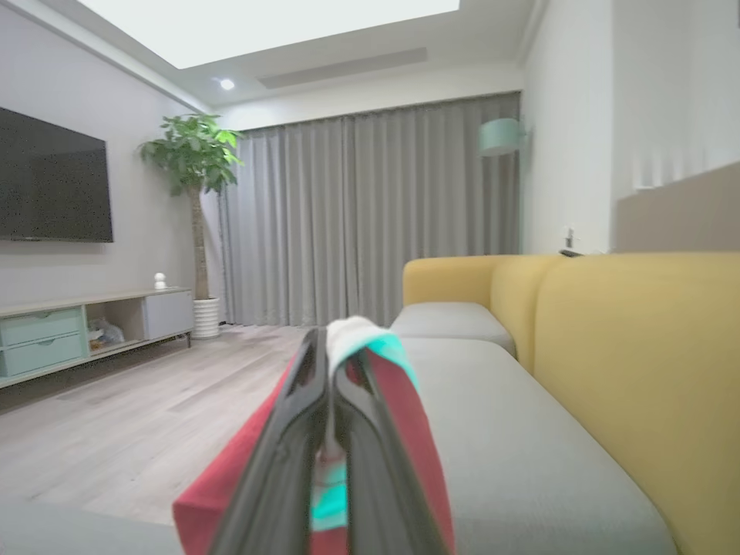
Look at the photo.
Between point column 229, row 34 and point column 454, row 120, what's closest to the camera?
That would be point column 229, row 34.
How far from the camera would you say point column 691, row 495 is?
About 0.5 metres.
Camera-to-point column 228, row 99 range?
The depth is 3.8 metres.
